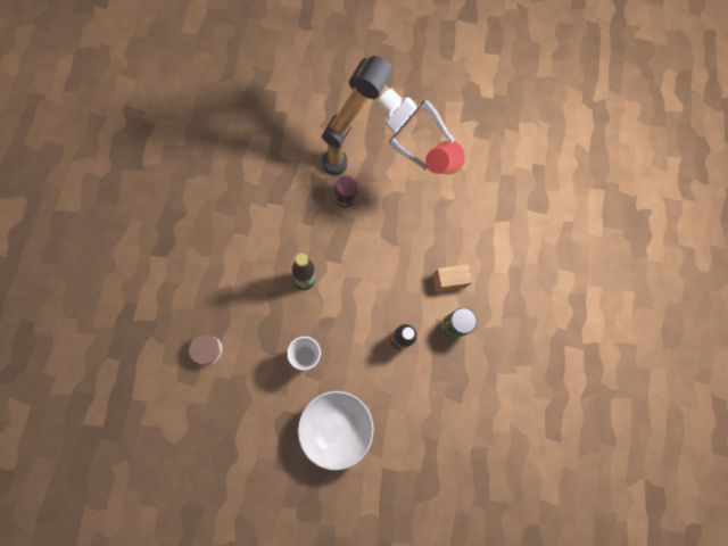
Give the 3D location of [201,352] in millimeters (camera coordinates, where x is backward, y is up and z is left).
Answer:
(-1344, -214, 439)

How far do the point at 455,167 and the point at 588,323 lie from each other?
66.9cm

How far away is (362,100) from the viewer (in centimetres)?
112.9

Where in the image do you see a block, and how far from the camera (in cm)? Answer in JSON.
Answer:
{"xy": [452, 278], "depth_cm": 141.5}

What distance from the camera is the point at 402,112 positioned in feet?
3.995

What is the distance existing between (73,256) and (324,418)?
847 mm

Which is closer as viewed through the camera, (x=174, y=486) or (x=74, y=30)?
(x=174, y=486)

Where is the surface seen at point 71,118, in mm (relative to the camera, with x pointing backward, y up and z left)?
(-1514, 470, 893)

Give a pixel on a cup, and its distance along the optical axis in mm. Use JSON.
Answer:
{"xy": [304, 353], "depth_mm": 1397}

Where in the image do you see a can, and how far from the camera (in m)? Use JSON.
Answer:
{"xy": [205, 349], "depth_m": 1.347}

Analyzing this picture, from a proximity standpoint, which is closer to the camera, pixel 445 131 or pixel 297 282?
pixel 445 131

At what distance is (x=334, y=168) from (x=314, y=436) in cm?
77.6

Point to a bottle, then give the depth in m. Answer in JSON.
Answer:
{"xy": [403, 337], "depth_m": 1.311}

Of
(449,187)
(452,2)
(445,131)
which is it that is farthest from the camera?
(452,2)

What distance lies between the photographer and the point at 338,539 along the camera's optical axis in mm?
1292

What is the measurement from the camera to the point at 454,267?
1.423m

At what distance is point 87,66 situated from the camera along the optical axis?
5.121 ft

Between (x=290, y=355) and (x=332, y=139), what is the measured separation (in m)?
0.590

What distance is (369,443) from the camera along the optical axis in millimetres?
1302

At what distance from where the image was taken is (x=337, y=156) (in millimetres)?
1449

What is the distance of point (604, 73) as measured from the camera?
1720 millimetres
